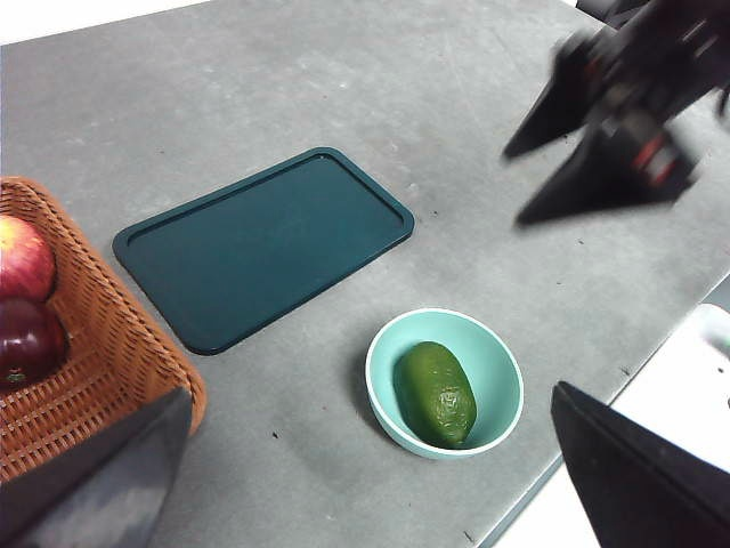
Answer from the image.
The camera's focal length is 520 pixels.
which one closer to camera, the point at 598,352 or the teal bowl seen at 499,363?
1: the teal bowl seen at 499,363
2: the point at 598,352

1

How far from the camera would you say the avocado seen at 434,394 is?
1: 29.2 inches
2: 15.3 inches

2

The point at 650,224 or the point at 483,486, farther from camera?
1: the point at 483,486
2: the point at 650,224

2

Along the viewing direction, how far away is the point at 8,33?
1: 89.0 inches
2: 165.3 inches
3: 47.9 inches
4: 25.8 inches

4

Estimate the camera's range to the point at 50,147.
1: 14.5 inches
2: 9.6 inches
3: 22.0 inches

3

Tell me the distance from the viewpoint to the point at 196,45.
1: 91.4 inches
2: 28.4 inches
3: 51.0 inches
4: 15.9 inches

2

